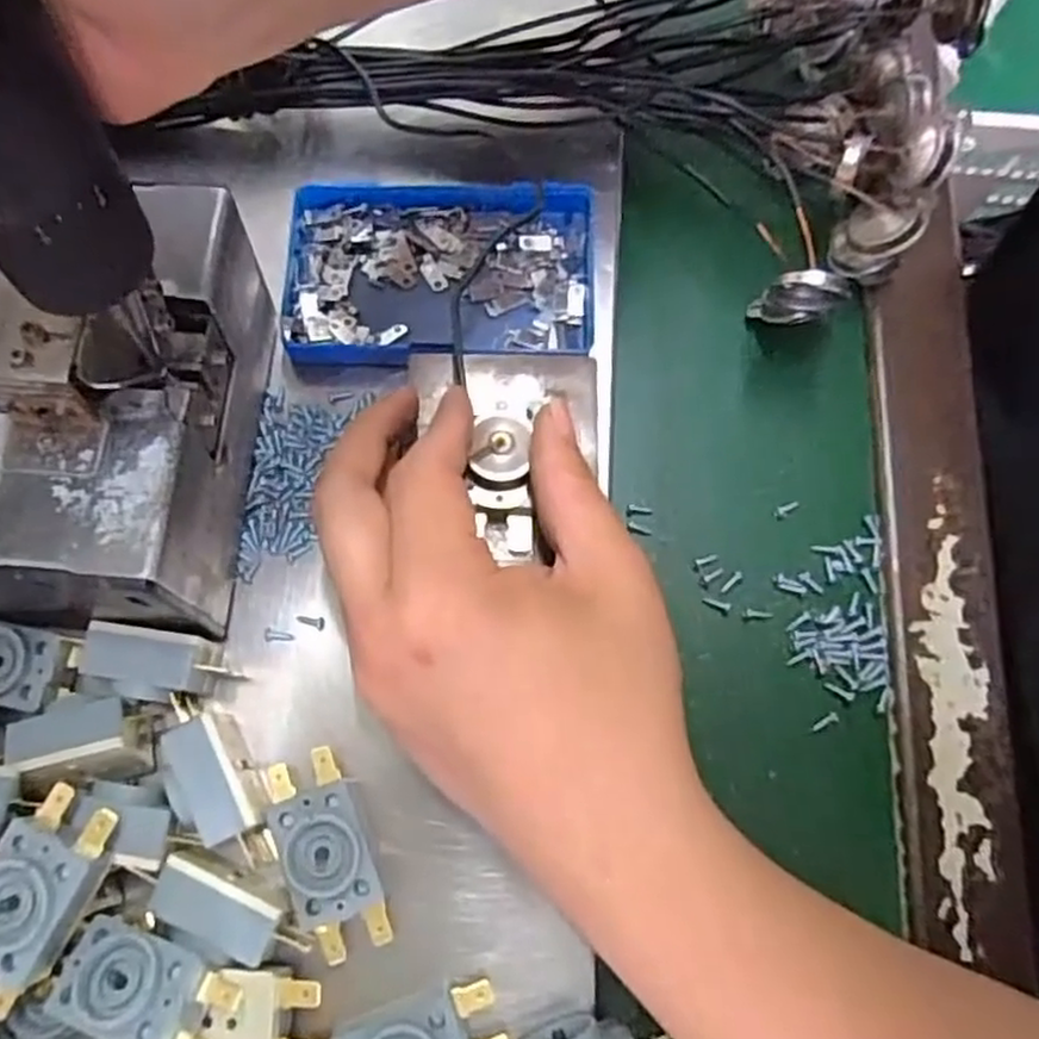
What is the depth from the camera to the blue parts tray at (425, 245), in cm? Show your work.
Edges: (285, 280), (595, 279)
Physical size parallel to the image plane ≈ 11.7 cm
Apparent size = √((595 - 285)² + (280 - 279)²) = 310 px
Focal length ≈ 830 px
Depth = focal length · physical size / apparent size = 830 · 11.7 / 310 = 31.3 cm
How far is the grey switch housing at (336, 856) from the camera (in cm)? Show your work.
Edges: (281, 763), (344, 962)
Physical size parallel to the image plane ≈ 6.4 cm
Apparent size = √((344 - 281)² + (962 - 763)²) = 209 px
Depth = focal length · physical size / apparent size = 830 · 6.4 / 209 = 25.4 cm
